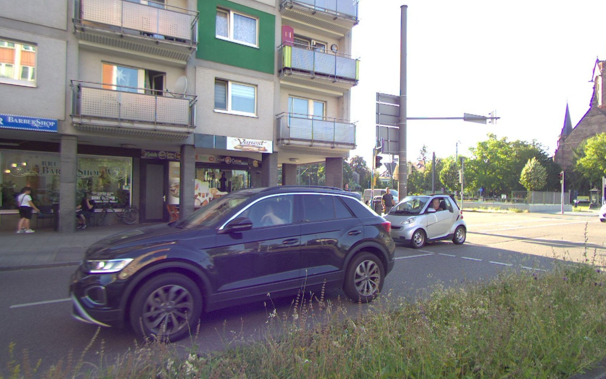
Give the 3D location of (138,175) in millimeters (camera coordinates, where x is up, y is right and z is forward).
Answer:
(566, -7040, 15027)

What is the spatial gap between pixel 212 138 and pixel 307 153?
488cm

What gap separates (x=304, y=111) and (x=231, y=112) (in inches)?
157

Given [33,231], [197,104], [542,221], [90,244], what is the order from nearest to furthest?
[90,244] < [33,231] < [197,104] < [542,221]

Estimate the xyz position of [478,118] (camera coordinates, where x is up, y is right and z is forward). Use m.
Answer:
(4.38, 11.33, 22.40)

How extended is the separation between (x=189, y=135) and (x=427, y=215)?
8.95 meters

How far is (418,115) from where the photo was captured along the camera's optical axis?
19.8 meters

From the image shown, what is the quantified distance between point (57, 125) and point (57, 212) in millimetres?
2676

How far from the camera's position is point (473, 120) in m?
22.2

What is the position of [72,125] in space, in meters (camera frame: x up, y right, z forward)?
(1.99, -7.44, 11.36)

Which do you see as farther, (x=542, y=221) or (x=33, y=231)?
(x=542, y=221)

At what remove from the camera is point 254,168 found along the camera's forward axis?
61.9 feet

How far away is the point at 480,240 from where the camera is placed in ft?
36.7

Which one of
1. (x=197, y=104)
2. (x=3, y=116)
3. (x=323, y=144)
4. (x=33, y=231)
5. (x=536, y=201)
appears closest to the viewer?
(x=3, y=116)

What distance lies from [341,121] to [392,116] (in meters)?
5.28

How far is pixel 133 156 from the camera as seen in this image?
49.0 ft

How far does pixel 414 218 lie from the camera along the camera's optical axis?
34.3 ft

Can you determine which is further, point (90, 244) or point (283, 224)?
point (90, 244)

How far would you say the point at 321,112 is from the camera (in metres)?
17.2

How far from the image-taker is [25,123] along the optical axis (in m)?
10.6

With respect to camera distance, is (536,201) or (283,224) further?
(536,201)

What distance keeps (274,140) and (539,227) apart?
12299 mm

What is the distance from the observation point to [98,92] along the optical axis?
36.4 feet
